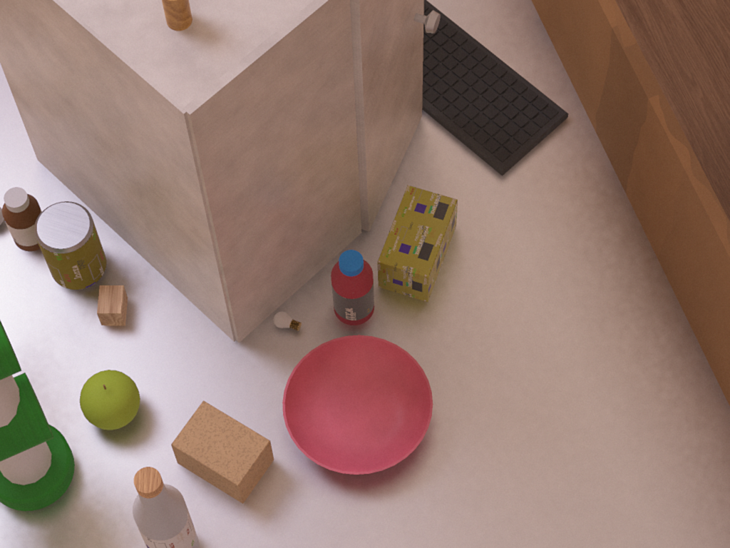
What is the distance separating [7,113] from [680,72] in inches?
54.41

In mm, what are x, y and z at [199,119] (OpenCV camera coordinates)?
(-165, -154, 1640)

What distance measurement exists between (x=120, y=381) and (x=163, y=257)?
17.2 cm

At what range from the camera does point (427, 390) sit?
201.6cm

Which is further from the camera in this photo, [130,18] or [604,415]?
[604,415]

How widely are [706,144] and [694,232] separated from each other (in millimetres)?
1101

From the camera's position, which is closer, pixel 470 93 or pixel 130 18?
pixel 130 18

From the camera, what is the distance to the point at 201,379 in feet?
6.789

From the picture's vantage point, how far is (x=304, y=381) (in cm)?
204.2

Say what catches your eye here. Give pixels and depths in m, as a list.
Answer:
- box [222, 452]: 1.955 m

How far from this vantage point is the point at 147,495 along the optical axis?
1.765m

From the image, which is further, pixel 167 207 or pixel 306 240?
pixel 306 240

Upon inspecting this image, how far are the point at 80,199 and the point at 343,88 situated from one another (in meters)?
0.515

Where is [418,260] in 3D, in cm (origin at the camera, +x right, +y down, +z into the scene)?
(6.7, -1.7, 206.0)

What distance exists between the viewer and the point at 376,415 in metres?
2.037

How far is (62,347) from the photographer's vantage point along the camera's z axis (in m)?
2.094

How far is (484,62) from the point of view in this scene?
7.416ft

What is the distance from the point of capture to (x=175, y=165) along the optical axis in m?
1.762
